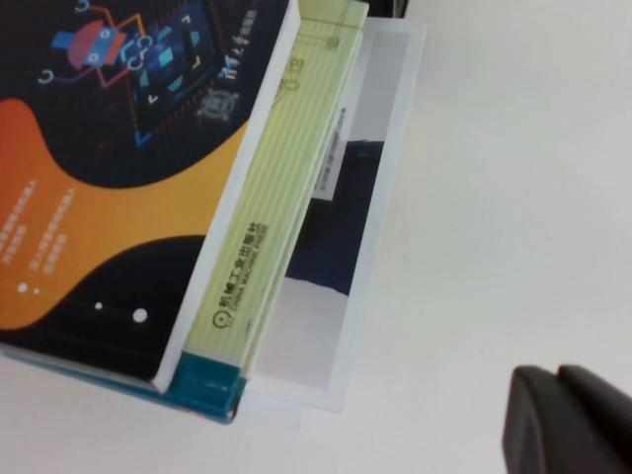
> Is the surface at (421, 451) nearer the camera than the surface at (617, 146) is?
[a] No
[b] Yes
[b]
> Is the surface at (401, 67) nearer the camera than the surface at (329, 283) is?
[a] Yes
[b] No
[b]
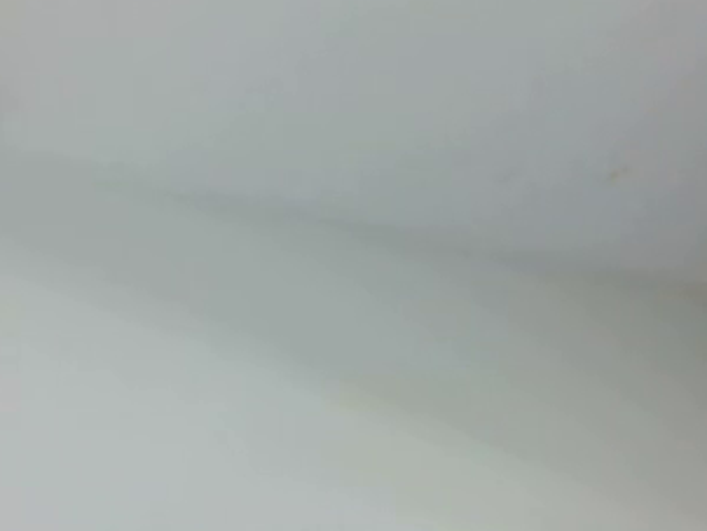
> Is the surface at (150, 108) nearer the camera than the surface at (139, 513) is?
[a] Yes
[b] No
[b]
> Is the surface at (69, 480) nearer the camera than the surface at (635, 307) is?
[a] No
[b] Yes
[b]
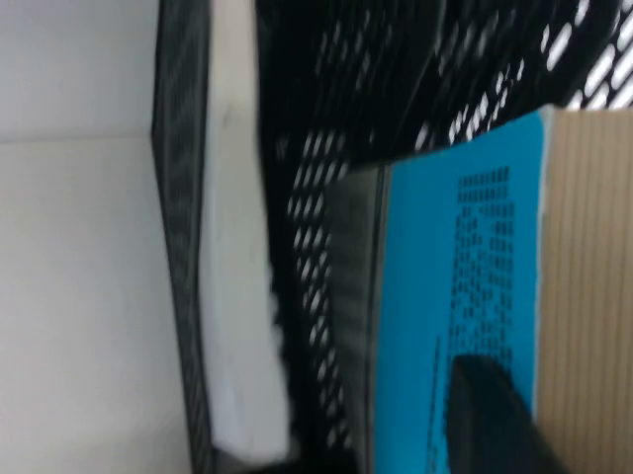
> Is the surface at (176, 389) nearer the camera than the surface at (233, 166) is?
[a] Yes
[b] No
[b]
